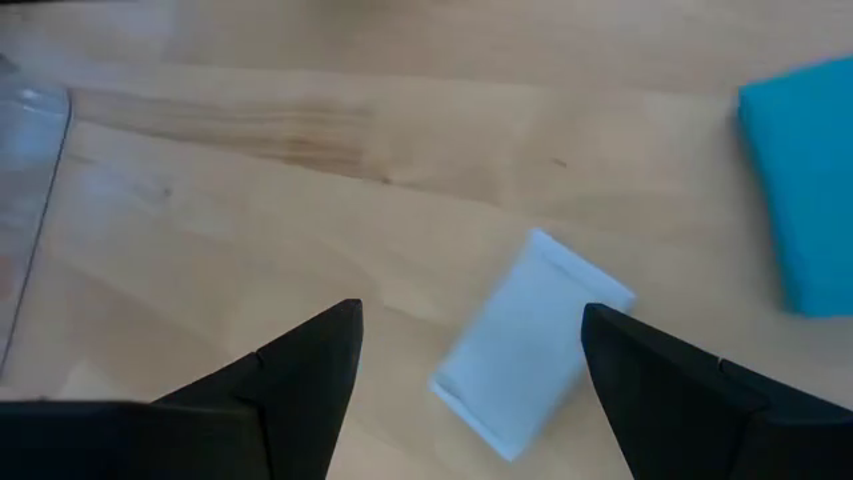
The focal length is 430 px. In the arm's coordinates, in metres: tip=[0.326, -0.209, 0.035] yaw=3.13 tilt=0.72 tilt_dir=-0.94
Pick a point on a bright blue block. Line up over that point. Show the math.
Bright blue block: pixel (795, 112)
Spot straight below the gripper: (502, 322)
Gap right in the image ≈ 0.077 m
Gap up in the image ≈ 0.049 m
Image right, in the arm's axes = (cos(yaw), sin(yaw)) = (cos(3.13), sin(3.13)) = (-1.000, 0.012)
Image up, in the arm's axes = (-sin(yaw), cos(yaw)) = (-0.012, -1.000)
Move = gap right · image right + gap up · image up = 0.077 · (-1.000, 0.012) + 0.049 · (-0.012, -1.000) = (-0.078, -0.048) m
Goal = tip + move = (0.326, -0.209) + (-0.078, -0.048) = (0.248, -0.257) m
Length of the move = √((-0.078)² + (-0.048)²) = 0.092 m
Lined up before the move (within 0.02 m)? 0.092 ≥ 0.02, so no
